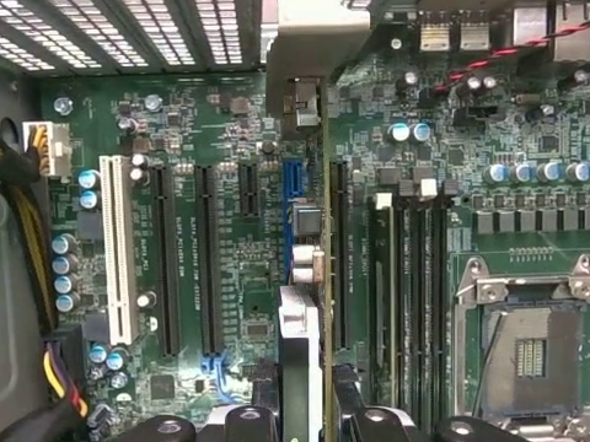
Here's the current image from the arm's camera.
camera-to-point at [127, 394] distance: 23 cm
distance the point at [38, 378] to the gpu located at [300, 403]: 15 cm
less depth (the point at [62, 398] vs the gpu located at [300, 403]): The gpu located at [300, 403]
depth of the processor socket located at [527, 355]: 24 cm
the point at [38, 378] z-depth: 22 cm
the point at [7, 193] distance from lens: 19 cm
depth reading for the point at [336, 119]: 23 cm
depth to the point at [432, 383]: 24 cm
